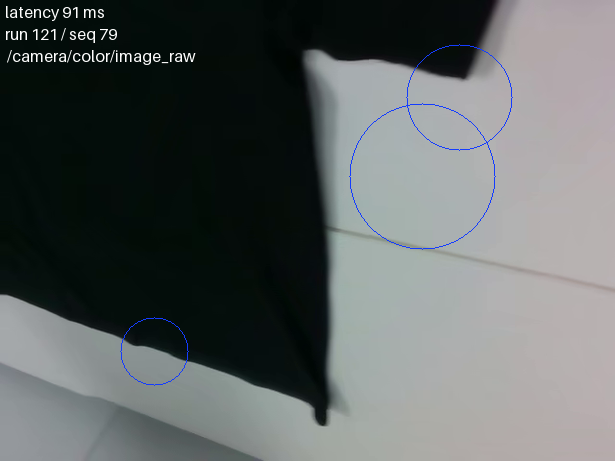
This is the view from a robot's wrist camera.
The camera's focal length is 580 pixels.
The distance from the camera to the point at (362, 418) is 59.1 cm.
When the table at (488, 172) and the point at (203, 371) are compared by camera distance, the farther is the point at (203, 371).
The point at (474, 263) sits 35.1 cm from the camera.
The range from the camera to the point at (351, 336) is 47.7 cm.
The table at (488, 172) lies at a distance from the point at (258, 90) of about 12.8 cm.
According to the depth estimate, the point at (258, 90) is 31.4 cm from the camera.
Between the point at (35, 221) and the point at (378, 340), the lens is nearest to the point at (378, 340).
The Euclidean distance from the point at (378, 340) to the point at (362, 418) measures 16.3 cm.
